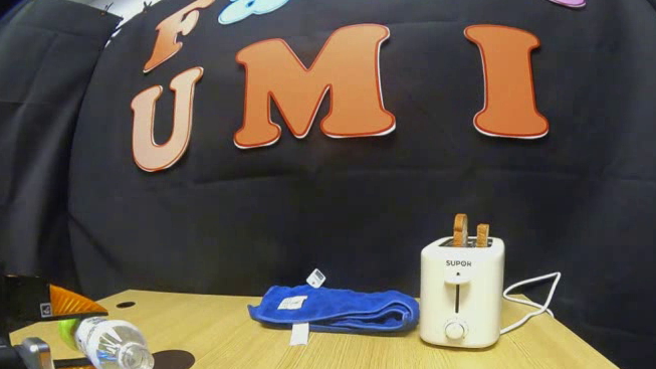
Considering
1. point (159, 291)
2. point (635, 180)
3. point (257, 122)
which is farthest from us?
point (159, 291)

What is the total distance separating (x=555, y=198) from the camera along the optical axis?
49.9 centimetres

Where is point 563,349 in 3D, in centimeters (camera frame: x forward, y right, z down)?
(29.2, 32.0, 23.3)

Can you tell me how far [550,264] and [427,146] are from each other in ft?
1.18

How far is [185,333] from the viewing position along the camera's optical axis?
0.50 meters

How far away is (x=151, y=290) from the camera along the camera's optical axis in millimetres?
797

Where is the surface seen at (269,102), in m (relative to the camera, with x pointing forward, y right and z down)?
(0.709, -0.134, -0.218)

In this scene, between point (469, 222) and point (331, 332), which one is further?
point (469, 222)

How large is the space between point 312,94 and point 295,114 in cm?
6.1

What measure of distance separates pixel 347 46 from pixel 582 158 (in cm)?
54.2

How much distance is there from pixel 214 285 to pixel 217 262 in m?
0.07

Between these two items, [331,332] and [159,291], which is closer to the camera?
[331,332]

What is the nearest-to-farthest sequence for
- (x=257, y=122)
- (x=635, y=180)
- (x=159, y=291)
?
(x=635, y=180) < (x=257, y=122) < (x=159, y=291)

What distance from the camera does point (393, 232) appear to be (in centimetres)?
61.7

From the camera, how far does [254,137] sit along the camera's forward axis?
714 millimetres

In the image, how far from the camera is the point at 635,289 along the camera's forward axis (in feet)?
1.32

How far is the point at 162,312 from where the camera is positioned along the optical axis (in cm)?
62.8

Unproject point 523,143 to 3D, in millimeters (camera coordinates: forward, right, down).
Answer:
(523, 357, -110)

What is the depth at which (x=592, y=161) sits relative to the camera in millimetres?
467

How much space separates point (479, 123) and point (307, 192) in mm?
377

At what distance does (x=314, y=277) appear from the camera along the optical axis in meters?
0.68

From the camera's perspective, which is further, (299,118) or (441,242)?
(299,118)

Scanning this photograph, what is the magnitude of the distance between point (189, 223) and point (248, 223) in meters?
0.18
